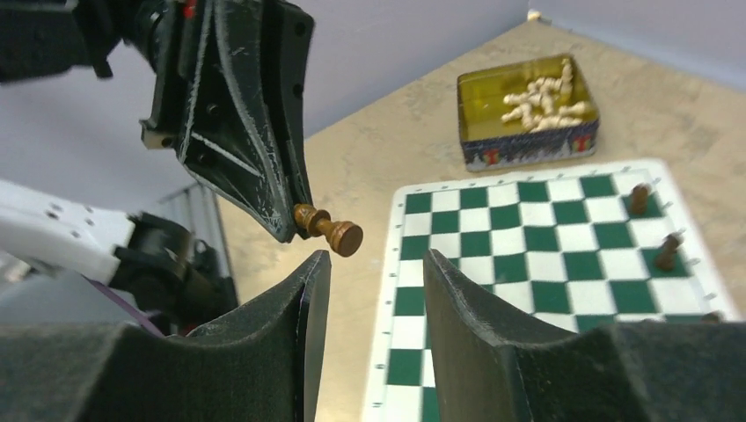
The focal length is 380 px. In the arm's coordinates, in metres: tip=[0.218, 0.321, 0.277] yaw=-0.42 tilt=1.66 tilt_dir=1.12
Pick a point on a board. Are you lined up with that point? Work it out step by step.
Board: at (537, 232)
Where the gripper would land if lowered vertically: below the image
Error right in the image ≈ 0.112 m
Error up in the image ≈ 0.200 m
Image right, in the arm's axes = (cos(yaw), sin(yaw)) = (cos(-0.42), sin(-0.42)) = (0.913, -0.408)
Image up, in the arm's axes = (-sin(yaw), cos(yaw)) = (0.408, 0.913)
Move = error right × image right + error up × image up = 0.112 × (0.913, -0.408) + 0.200 × (0.408, 0.913) = (0.184, 0.137) m
Target = tip + move = (0.218, 0.321) + (0.184, 0.137) = (0.402, 0.458) m
Length of the move = √(0.184² + 0.137²) = 0.229 m
Lined up (within 0.02 m)? 0.229 ≥ 0.02, so no
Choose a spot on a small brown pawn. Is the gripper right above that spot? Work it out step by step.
Small brown pawn: at (343, 232)
Where the gripper would land if lowered vertically: below the image
Error right in the image ≈ -0.018 m
Error up in the image ≈ 0.024 m
Image right, in the arm's axes = (cos(yaw), sin(yaw)) = (cos(-0.42), sin(-0.42)) = (0.913, -0.408)
Image up, in the arm's axes = (-sin(yaw), cos(yaw)) = (0.408, 0.913)
Move = error right × image right + error up × image up = -0.018 × (0.913, -0.408) + 0.024 × (0.408, 0.913) = (-0.007, 0.029) m
Target = tip + move = (0.218, 0.321) + (-0.007, 0.029) = (0.211, 0.350) m
Length of the move = √((-0.007)² + 0.029²) = 0.030 m
Lined up (within 0.02 m)? 0.030 ≥ 0.02, so no
